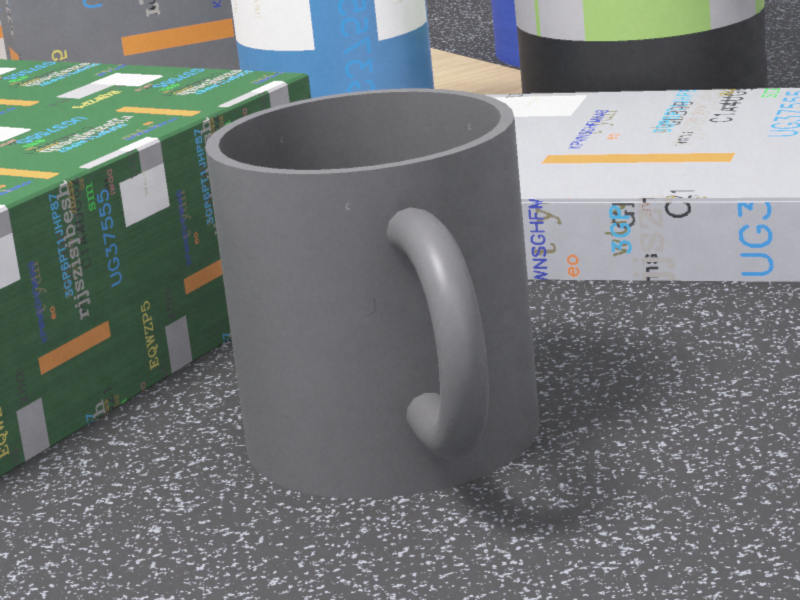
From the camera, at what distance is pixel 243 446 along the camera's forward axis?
47.1cm

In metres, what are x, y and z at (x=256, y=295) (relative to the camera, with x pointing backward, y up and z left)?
(-0.432, 0.001, 0.032)

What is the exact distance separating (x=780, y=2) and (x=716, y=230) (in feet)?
1.20

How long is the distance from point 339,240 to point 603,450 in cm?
8.3

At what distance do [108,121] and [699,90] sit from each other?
21.7 centimetres

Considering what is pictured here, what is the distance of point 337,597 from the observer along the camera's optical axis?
0.40 m

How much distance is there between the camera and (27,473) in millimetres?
469

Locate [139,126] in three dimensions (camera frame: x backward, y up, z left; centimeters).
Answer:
(-51.9, 4.6, 6.9)

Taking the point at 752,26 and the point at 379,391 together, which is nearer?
the point at 379,391

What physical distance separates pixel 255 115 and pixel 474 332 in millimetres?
103

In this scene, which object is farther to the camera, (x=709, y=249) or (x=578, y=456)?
(x=709, y=249)

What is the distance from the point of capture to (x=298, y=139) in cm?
47.3

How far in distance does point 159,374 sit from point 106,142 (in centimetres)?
6.2

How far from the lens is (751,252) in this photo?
1.770ft

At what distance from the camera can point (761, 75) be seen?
26.99 inches

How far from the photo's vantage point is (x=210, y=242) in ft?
1.73

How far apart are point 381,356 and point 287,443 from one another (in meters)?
0.03

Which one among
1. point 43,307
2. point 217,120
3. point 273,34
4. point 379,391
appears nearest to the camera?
point 379,391

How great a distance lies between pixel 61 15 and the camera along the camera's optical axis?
699 mm

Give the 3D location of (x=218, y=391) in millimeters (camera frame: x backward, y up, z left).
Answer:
(-506, -24, 47)

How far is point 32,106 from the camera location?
55.3 cm

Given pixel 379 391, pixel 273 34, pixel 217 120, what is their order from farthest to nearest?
pixel 273 34, pixel 217 120, pixel 379 391

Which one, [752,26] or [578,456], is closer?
[578,456]
